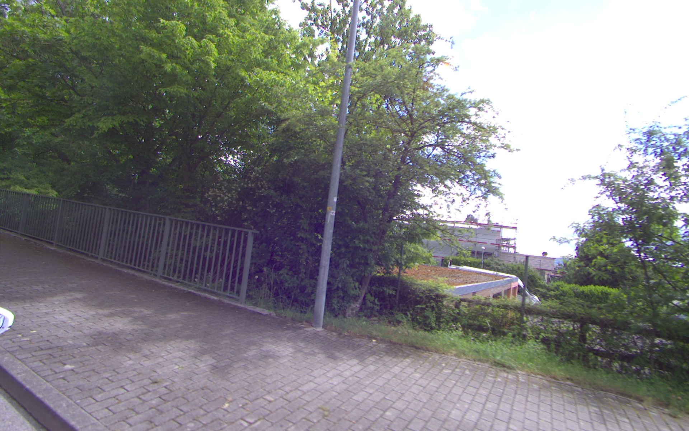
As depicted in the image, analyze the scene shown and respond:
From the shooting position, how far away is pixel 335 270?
6480mm

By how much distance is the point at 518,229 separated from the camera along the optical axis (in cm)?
3845

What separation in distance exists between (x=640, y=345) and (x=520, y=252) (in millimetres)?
37464

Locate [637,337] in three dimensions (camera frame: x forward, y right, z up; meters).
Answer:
(5.02, 4.13, -1.53)

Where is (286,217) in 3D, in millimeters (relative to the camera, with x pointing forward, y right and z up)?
(6523, -1090, 128)

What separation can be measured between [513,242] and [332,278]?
122ft

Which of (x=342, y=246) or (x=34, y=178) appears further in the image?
(x=34, y=178)

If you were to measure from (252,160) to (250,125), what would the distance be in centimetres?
251

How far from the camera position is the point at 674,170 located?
16.5 ft

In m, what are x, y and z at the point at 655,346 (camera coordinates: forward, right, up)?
(4.91, 4.29, -1.61)

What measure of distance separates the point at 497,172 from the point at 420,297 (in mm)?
2771

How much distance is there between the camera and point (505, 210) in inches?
209

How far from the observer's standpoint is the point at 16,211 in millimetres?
9527

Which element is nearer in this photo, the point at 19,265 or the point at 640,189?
the point at 640,189

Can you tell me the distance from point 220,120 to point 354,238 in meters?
4.66

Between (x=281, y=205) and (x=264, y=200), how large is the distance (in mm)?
354

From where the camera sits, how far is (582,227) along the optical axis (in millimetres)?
5924

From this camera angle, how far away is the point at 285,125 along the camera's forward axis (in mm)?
5192

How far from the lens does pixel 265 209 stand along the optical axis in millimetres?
6637

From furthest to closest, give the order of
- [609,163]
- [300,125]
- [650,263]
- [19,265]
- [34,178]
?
[34,178]
[19,265]
[609,163]
[650,263]
[300,125]

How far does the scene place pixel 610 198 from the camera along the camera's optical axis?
5.03 meters

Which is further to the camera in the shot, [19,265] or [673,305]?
[19,265]

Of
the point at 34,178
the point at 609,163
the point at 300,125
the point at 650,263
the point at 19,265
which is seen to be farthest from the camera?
the point at 34,178
